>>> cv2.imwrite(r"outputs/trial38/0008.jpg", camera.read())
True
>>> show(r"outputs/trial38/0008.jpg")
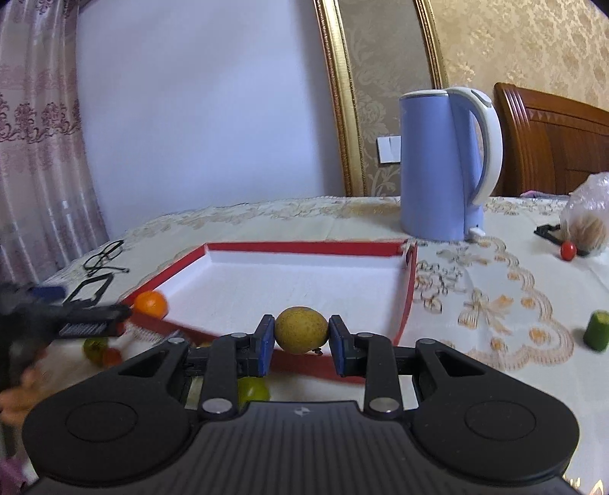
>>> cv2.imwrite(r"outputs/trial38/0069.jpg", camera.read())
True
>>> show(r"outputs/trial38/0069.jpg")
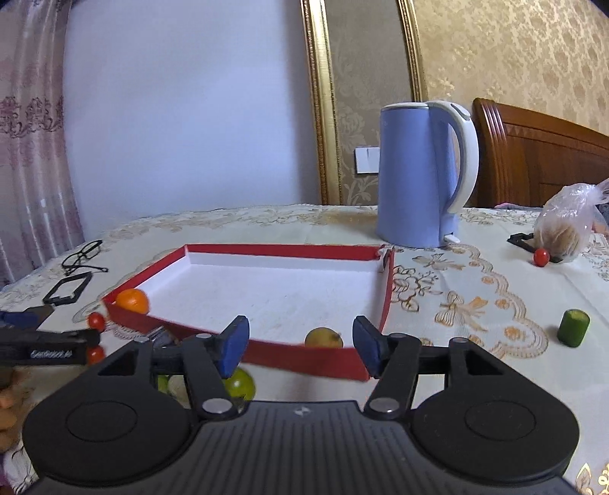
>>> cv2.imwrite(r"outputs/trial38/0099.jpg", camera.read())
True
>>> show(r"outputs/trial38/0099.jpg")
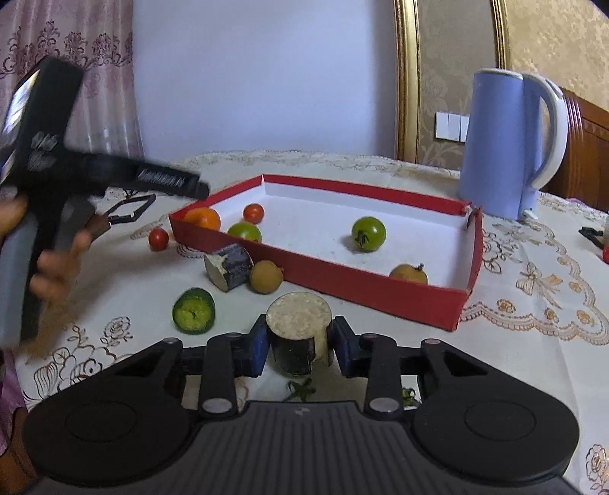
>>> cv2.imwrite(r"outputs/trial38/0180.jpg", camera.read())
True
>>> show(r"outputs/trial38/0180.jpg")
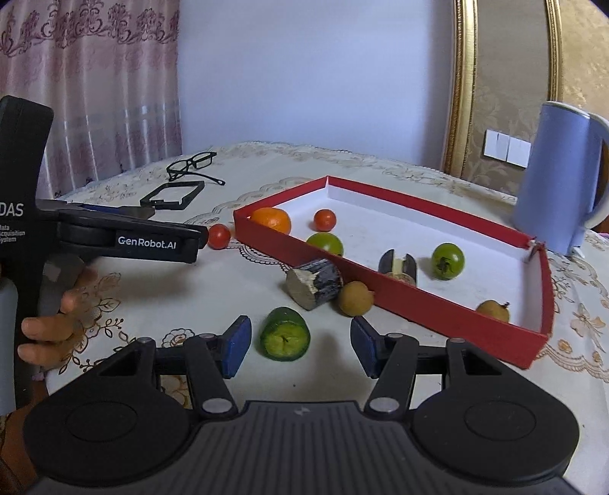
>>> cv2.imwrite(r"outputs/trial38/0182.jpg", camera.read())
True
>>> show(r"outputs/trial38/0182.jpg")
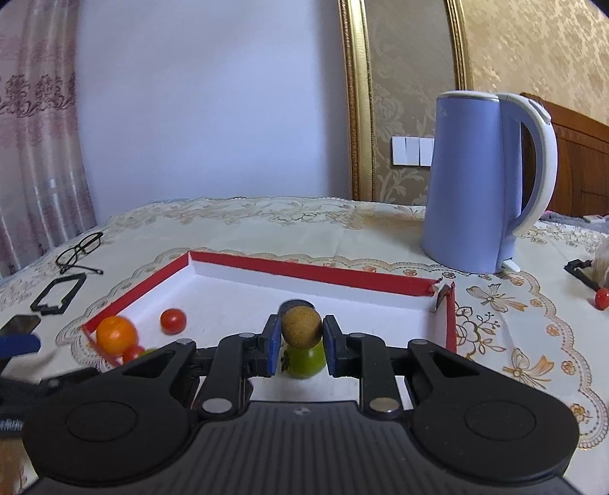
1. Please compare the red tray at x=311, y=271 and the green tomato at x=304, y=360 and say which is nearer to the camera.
The green tomato
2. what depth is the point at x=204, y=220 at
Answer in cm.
About 59.6 cm
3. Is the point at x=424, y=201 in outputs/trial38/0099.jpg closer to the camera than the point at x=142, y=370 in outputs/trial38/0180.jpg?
No
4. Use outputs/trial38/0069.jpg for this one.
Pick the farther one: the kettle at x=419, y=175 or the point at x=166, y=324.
The kettle at x=419, y=175
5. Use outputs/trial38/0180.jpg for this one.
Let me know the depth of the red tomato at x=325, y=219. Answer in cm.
About 32.3 cm
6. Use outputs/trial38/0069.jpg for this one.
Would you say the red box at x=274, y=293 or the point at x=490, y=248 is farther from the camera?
The point at x=490, y=248
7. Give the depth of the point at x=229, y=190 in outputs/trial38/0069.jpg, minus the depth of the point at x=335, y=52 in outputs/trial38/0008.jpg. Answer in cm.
32.4 cm
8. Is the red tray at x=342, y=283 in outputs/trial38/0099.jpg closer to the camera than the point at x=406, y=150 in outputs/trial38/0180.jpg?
Yes
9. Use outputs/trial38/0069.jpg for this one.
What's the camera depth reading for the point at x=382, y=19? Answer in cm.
About 75.1 cm
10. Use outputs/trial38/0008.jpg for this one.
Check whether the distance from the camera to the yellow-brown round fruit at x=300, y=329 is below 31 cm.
Yes
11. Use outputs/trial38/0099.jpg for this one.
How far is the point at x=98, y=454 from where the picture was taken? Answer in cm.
About 3.3 cm
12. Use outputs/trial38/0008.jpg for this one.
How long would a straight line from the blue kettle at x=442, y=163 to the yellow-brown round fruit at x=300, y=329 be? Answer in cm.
About 35.8 cm
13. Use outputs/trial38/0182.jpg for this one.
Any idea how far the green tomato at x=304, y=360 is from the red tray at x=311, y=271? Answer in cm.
About 12.4 cm
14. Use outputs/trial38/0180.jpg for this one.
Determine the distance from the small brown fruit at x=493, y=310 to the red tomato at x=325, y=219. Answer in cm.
About 20.4 cm
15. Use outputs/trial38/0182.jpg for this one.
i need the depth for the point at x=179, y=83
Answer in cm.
About 88.1 cm
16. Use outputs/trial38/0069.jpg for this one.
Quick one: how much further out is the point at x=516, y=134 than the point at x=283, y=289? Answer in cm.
About 46.9 cm
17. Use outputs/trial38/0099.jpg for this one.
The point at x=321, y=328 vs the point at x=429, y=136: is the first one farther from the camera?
No
